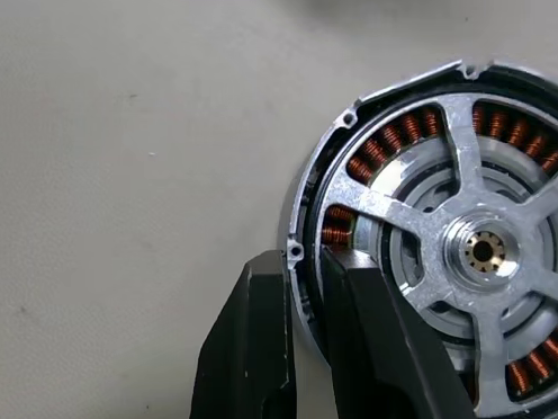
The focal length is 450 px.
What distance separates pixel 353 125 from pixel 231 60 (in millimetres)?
40

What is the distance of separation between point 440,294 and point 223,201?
0.062 meters

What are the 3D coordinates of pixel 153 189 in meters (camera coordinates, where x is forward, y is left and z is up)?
(0.117, 0.033, 0.005)

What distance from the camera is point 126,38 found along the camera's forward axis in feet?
0.383

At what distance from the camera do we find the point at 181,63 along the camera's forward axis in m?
0.122

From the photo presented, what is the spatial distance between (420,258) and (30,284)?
100 mm

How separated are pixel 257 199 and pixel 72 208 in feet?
0.163

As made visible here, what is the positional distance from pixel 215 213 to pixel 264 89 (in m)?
0.040

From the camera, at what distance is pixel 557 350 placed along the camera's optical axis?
0.386 feet

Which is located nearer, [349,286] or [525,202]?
[349,286]

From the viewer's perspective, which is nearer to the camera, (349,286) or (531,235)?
(349,286)

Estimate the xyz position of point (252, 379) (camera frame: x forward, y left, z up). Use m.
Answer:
(0.062, 0.004, -0.024)

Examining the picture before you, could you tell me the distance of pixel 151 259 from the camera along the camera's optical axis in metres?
0.117

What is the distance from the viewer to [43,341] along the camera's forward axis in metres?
0.108

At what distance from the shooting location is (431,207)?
0.398ft

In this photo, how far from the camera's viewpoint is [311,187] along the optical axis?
123mm

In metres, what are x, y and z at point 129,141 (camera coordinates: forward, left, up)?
(0.115, 0.039, 0.018)

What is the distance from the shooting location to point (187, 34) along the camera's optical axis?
0.406ft

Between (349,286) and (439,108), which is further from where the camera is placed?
(439,108)

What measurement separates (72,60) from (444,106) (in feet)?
0.321

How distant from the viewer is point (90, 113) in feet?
0.370
